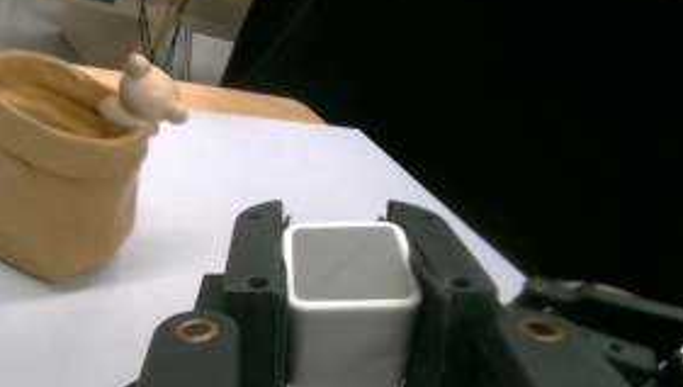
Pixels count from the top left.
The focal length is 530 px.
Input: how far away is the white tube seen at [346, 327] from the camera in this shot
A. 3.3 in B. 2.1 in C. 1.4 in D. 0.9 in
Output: A
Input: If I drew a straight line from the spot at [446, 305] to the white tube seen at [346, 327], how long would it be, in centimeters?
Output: 1.7 cm
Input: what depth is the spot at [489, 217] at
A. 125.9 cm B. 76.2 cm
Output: A
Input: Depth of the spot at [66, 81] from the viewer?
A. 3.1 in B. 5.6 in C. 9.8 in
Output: C
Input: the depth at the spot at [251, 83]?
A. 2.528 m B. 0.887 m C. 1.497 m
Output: C
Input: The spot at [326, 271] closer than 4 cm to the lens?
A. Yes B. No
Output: B
